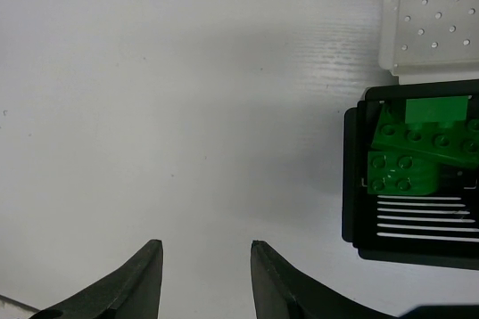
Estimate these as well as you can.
Give me the side offset to the black slatted container at (441, 228), measured from the fingertips. Measure in millimetres.

128 millimetres right

what sideways move puts the gripper in line with the white perforated box at (436, 19) in millimetres?

145 millimetres right

Is the bright green lego at (397, 174) to your left, gripper-wise?

no

What's the distance to the white perforated box at (436, 19) from the camera position in millimetres?

218 millimetres

How far ahead of the fingertips, in the direction they point, is the bright green lego at (397, 174) in millimetres?

85 millimetres

How far to go forward till I'm level with the black slatted container at (441, 228) in millimetres?

29 millimetres

